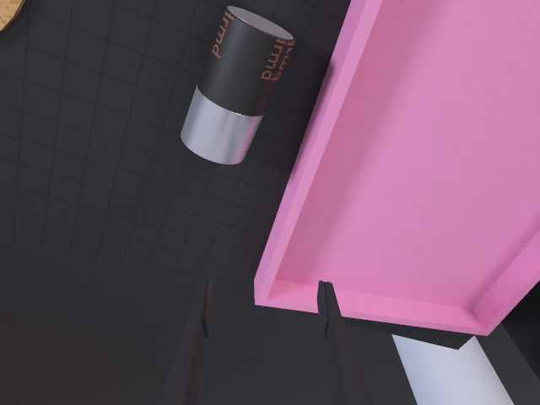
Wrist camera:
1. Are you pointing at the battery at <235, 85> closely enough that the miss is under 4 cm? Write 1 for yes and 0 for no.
0
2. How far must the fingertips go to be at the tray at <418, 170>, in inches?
5.2 in away.
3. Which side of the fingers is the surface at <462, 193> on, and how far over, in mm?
Should be 118 mm right.
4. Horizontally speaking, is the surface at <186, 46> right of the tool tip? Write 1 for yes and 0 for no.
0
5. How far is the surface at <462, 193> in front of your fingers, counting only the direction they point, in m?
About 0.100 m.
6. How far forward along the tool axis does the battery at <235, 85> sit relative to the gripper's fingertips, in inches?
I'd say 2.6 in.
